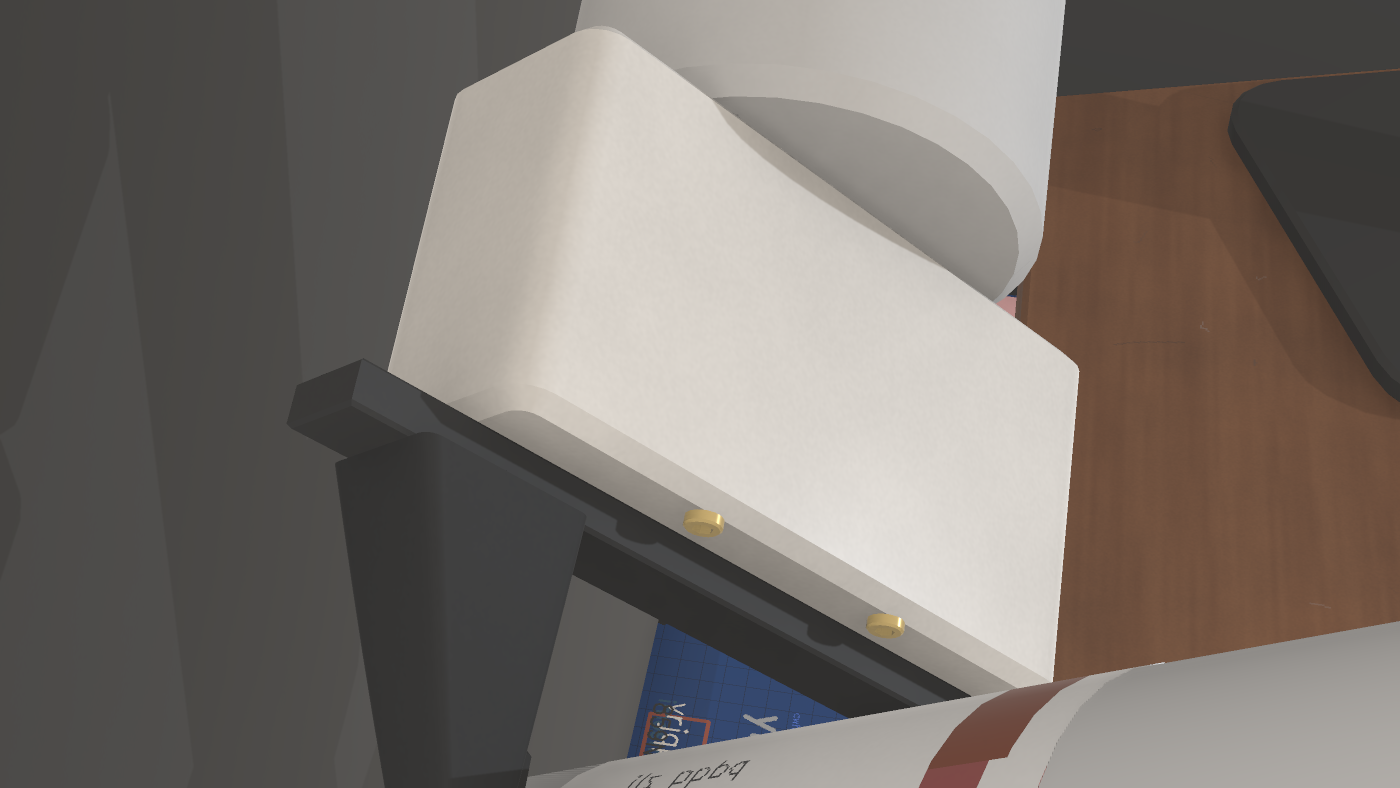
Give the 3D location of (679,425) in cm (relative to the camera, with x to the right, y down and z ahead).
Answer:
(-0.2, 0.4, 26.7)

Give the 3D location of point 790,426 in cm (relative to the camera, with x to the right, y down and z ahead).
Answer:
(1.1, 0.4, 28.1)

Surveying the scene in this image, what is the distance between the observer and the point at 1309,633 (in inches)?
23.79

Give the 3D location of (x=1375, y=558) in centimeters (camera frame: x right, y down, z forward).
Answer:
(18.8, 4.6, 62.6)

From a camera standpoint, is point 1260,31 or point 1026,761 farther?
point 1260,31

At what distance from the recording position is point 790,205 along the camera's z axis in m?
0.291

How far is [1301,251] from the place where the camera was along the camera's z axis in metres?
0.720

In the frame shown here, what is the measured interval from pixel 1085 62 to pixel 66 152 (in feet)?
1.202

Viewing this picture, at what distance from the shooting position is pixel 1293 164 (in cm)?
74.5

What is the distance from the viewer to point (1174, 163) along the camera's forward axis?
0.759 meters

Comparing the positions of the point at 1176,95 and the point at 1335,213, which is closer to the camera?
the point at 1335,213

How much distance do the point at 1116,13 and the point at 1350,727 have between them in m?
0.481

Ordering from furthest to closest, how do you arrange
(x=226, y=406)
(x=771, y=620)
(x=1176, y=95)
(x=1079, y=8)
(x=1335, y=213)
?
1. (x=1176, y=95)
2. (x=1335, y=213)
3. (x=1079, y=8)
4. (x=226, y=406)
5. (x=771, y=620)

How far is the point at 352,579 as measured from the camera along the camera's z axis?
0.839 feet

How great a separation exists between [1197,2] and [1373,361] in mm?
124

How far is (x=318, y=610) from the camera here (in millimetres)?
556

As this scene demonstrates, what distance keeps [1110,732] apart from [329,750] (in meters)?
0.413

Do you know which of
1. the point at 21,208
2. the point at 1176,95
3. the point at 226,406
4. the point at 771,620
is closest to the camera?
the point at 771,620

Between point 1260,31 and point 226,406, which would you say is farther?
point 1260,31

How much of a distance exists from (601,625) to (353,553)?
0.887 metres

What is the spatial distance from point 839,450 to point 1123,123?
0.515 meters

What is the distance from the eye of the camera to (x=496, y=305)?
0.859ft

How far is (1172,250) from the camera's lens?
0.724 meters
